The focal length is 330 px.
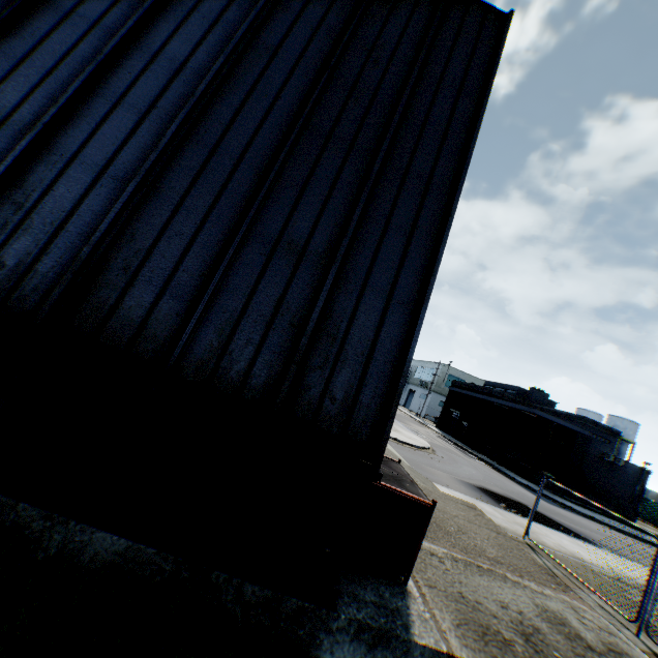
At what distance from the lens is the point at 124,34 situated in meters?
5.04

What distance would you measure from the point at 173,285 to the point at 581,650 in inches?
313

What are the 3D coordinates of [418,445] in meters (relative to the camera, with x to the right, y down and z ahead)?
(6.09, 7.92, 22.63)

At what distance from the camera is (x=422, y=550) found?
6.04 metres

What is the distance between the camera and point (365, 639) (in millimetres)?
3708

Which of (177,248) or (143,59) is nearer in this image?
(177,248)

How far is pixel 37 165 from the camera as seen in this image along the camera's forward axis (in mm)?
4384

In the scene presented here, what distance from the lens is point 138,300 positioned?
4.19m

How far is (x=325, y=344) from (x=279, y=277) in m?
1.13

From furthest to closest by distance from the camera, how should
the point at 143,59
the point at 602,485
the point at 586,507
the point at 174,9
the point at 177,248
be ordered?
the point at 602,485 → the point at 586,507 → the point at 174,9 → the point at 143,59 → the point at 177,248

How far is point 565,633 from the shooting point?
5.24 metres

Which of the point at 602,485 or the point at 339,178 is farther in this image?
the point at 602,485

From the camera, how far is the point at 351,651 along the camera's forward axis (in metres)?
3.69

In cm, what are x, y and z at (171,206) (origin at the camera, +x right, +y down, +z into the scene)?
(-220, -171, 460)

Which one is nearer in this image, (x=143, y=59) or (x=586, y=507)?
(x=143, y=59)

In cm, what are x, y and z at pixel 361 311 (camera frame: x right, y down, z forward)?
(46, -25, 474)

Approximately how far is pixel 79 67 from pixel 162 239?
3.06 meters

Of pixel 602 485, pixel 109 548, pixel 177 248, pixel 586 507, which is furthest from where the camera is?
pixel 602 485

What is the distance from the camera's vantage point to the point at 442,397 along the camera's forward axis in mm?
56959

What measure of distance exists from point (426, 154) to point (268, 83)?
9.53ft

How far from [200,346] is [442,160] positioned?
16.5 ft

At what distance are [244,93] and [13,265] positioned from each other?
412 cm

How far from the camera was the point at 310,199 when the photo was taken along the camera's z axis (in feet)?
16.6
